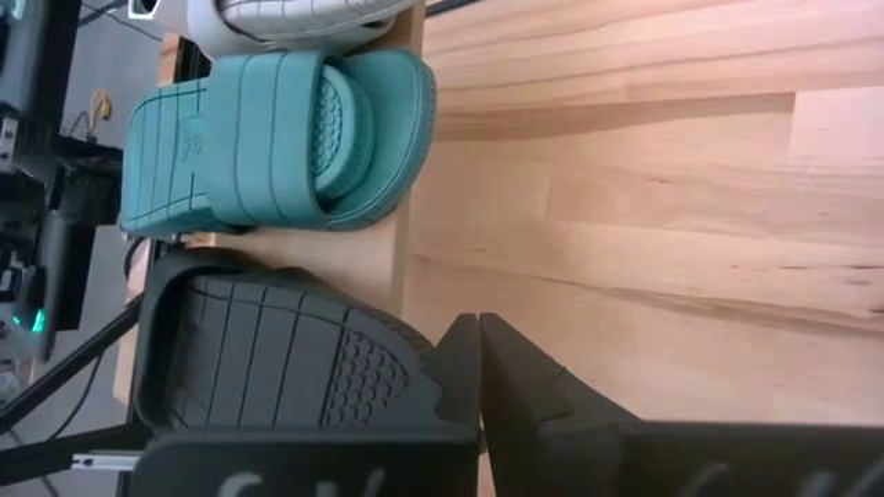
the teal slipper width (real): 9.6 cm
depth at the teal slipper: 24.5 cm
